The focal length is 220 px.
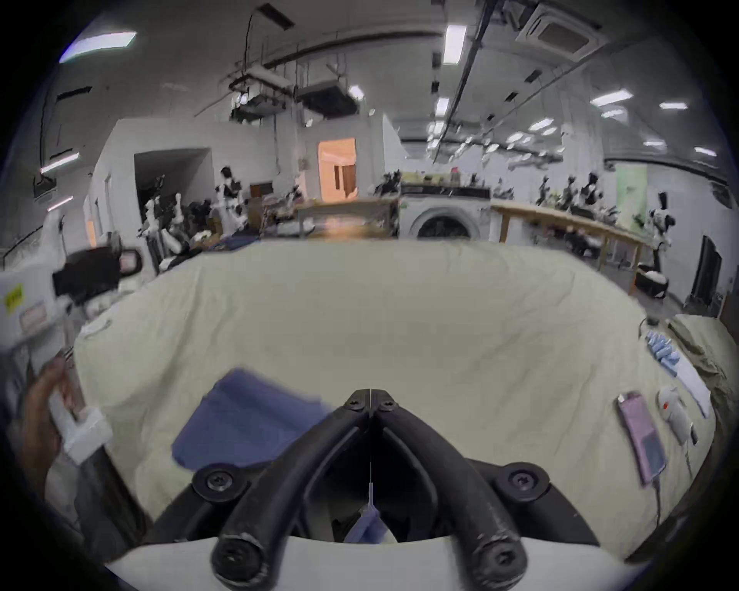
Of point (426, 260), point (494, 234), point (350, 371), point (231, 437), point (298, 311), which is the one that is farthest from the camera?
point (494, 234)

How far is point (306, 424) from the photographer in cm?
21.2

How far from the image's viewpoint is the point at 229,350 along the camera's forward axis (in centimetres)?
33.5

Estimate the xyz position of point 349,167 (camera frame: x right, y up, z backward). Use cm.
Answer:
(-61.1, 391.6, -595.2)

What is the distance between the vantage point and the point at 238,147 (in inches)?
158.87

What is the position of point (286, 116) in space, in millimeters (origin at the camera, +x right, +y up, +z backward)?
(-2330, 5018, -4502)

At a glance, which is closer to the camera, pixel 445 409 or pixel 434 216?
pixel 445 409

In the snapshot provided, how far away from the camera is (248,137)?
4.190m

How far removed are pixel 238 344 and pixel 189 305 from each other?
30.7 centimetres

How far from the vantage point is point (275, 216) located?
3.858m

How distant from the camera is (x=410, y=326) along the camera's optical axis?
1.255 ft

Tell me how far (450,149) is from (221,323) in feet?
27.867

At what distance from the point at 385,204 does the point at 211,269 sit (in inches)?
45.83

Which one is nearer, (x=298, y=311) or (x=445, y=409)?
(x=445, y=409)

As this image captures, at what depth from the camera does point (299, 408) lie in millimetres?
229

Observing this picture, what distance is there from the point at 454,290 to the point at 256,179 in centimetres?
620.7

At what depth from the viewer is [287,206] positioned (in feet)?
11.654

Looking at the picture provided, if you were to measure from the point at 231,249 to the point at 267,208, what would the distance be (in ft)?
13.198

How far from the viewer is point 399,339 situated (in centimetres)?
35.4

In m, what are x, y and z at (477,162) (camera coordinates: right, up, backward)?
(3.676, 4.554, -5.989)

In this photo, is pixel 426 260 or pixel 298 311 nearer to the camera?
pixel 298 311

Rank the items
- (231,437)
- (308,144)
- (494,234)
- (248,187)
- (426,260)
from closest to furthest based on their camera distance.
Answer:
(231,437), (426,260), (494,234), (248,187), (308,144)

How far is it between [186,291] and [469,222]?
148.3cm
